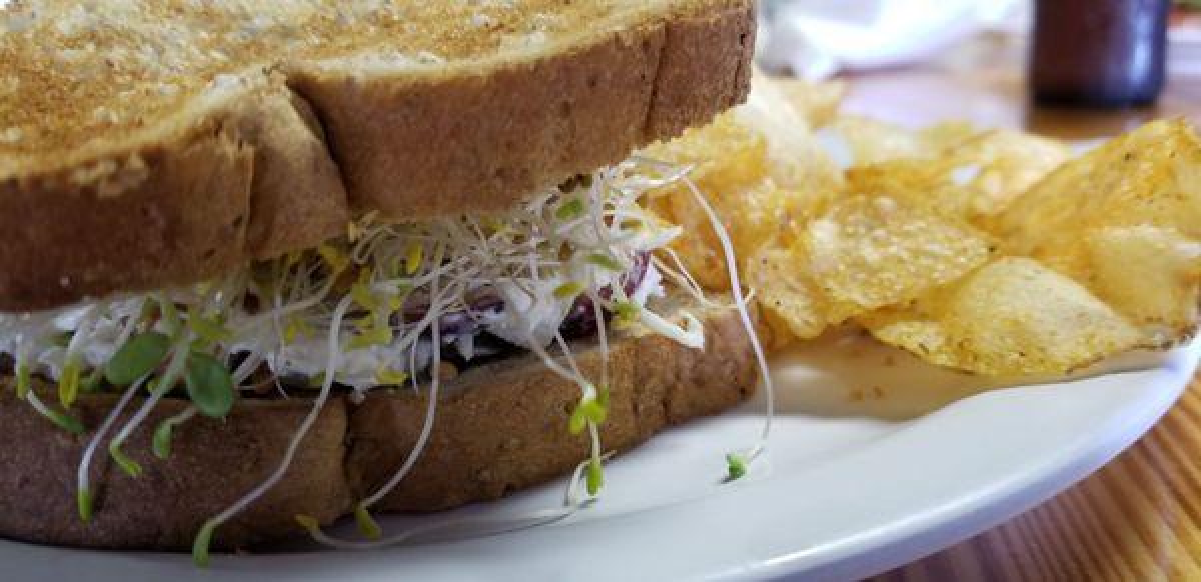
Operator: Let me check the distance from the potato chip near 1007,323 to the point at 637,415.
Robot: 0.069 m
Operator: I want to know how far the potato chip near 1007,323 is from the camera.
Robot: 0.339 m
Operator: Tell me how far into the scene the point at 519,385 sits, measured from the camera.
Robot: 0.321 m
Operator: i need the depth for the point at 637,415
Robot: 0.340 m
